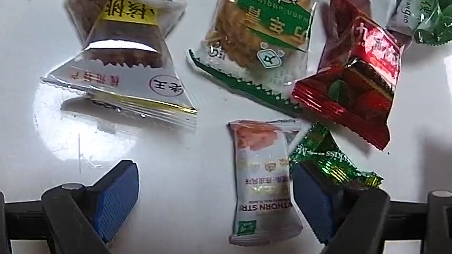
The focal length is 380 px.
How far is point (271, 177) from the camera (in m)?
0.176
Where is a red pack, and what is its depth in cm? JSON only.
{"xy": [351, 90], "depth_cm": 18.8}
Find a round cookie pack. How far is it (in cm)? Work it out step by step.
Position in the image: (254, 46)
Edges: (215, 12), (309, 40)
Size in the image = sqrt((309 - 215)^2 + (40 - 12)^2) = 98 px
Real size: about 5.0 cm
Distance from the camera = focal length * real size / size in the image = 380 * 5.0 / 98 = 19.4 cm
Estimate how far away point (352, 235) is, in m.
0.072
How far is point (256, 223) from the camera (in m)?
0.173
